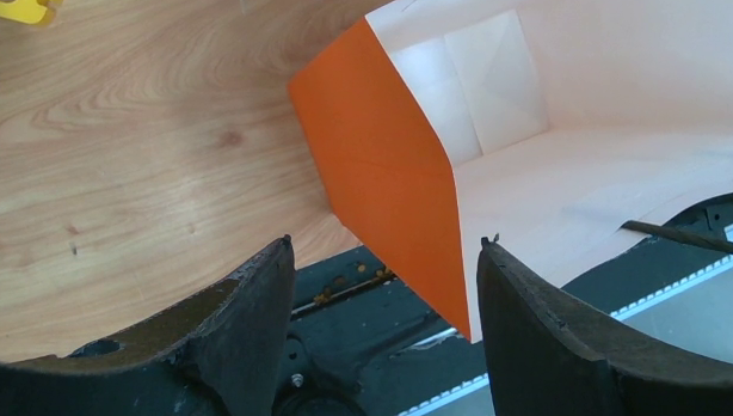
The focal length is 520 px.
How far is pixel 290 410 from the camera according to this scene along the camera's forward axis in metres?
0.426

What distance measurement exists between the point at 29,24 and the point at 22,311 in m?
0.202

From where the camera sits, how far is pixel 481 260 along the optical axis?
0.452 feet

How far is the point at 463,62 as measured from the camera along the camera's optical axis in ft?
1.406

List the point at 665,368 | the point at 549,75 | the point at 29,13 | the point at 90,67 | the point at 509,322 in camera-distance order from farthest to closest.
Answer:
the point at 549,75 > the point at 90,67 > the point at 29,13 > the point at 509,322 > the point at 665,368

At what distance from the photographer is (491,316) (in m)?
0.126

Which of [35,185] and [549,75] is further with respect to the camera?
[549,75]

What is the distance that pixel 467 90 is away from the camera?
433 mm

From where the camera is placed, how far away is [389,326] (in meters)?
0.449

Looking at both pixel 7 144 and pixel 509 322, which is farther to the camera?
pixel 7 144

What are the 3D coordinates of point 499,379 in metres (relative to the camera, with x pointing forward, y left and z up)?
(0.117, -0.030, -0.039)

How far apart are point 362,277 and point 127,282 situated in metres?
0.184

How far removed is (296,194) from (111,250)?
143mm

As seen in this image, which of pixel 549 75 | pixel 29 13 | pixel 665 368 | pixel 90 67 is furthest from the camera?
pixel 549 75

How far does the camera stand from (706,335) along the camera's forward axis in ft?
1.730

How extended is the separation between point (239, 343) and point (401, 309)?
0.367 metres

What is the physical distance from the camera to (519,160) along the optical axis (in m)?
0.376

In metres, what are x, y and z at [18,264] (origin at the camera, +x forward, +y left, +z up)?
(0.381, 0.249, -0.040)

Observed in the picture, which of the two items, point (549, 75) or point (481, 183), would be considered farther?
point (549, 75)

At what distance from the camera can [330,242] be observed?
42.8 cm

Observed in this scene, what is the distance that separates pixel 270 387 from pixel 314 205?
11.98 inches

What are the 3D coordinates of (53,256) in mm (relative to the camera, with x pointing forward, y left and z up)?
(385, 227, -35)

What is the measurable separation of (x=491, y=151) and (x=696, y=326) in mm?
303
